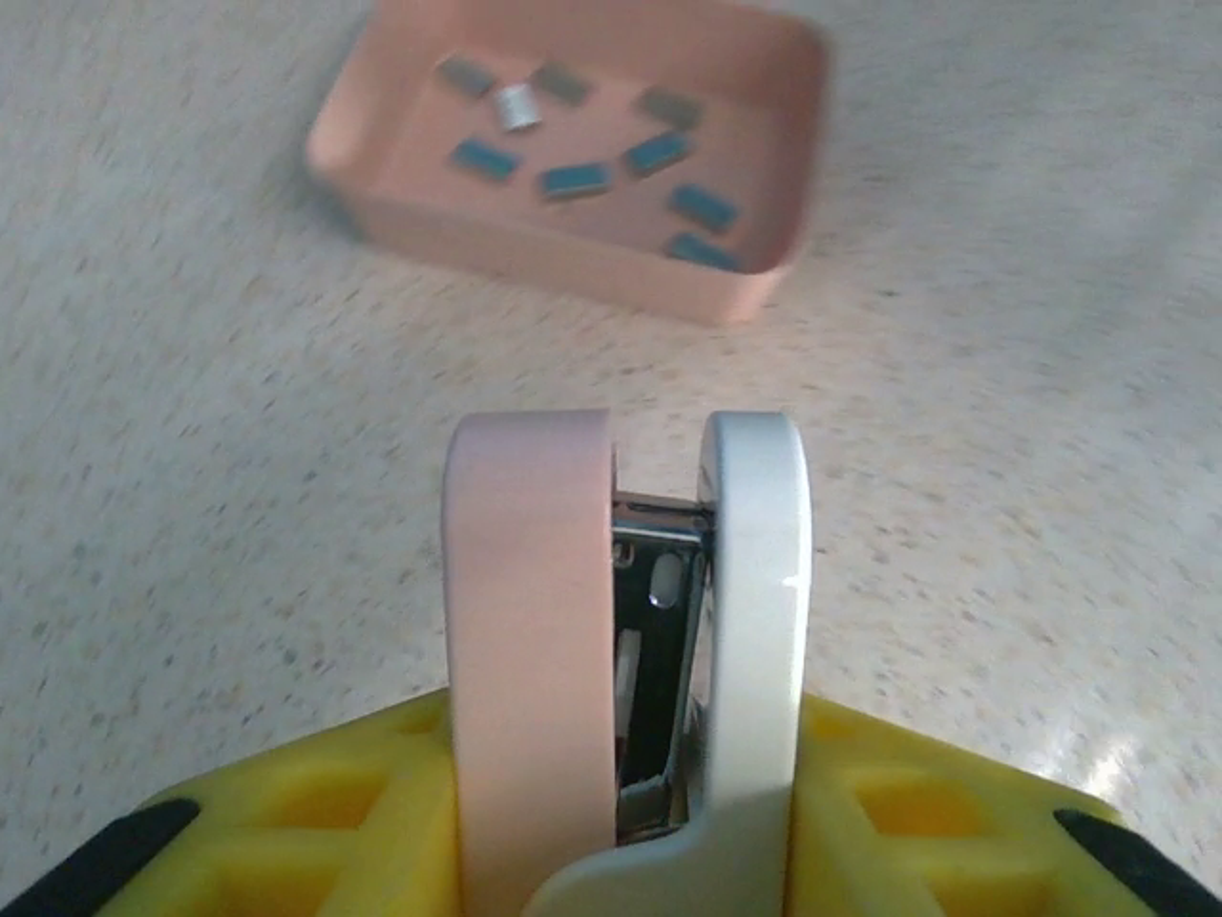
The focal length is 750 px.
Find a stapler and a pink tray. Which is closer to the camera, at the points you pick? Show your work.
Stapler: pixel (625, 755), depth ~ 7.5 cm
Pink tray: pixel (388, 128), depth ~ 31.5 cm
Compare the depths: 7.5 < 31.5
Closer to the camera: stapler
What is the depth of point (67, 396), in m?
0.273
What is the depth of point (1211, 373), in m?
0.291
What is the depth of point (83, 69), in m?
0.333
